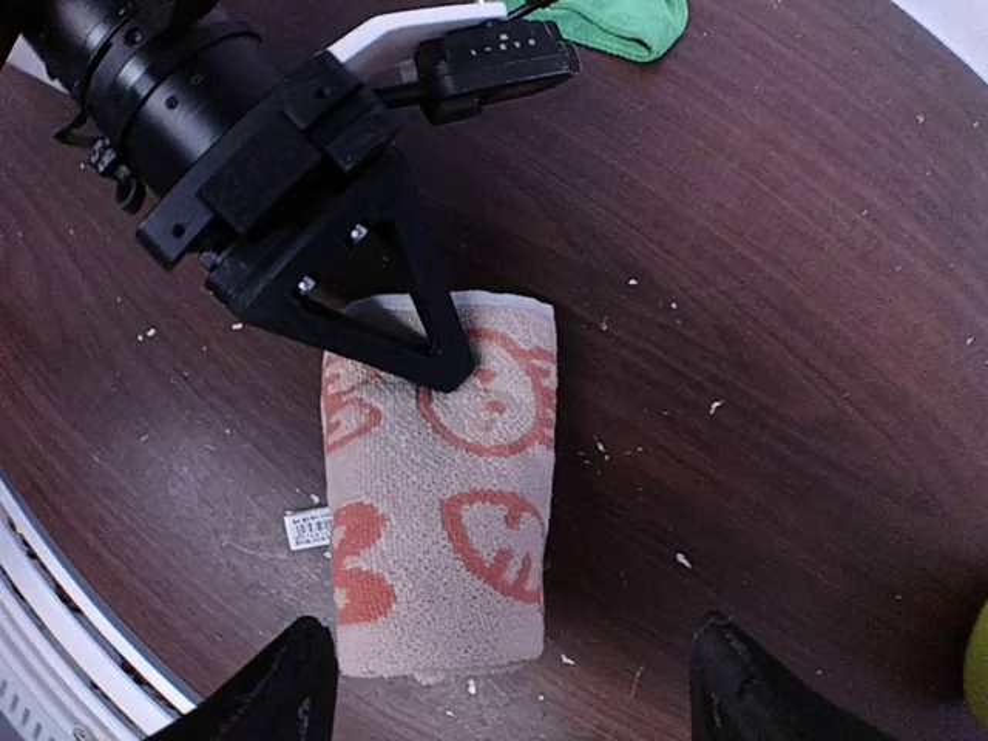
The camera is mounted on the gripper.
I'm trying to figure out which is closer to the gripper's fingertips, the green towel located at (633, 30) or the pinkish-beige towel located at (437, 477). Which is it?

the pinkish-beige towel

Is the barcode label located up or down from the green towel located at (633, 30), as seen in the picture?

down

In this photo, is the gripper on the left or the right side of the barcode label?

right

